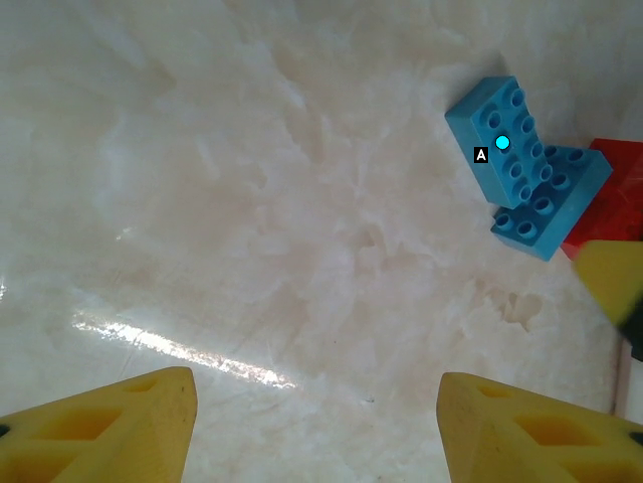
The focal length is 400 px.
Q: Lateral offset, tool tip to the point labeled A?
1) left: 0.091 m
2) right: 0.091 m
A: 2) right: 0.091 m
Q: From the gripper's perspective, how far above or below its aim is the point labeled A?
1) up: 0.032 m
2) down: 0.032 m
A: 1) up: 0.032 m
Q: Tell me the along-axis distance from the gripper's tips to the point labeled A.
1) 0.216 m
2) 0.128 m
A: 2) 0.128 m
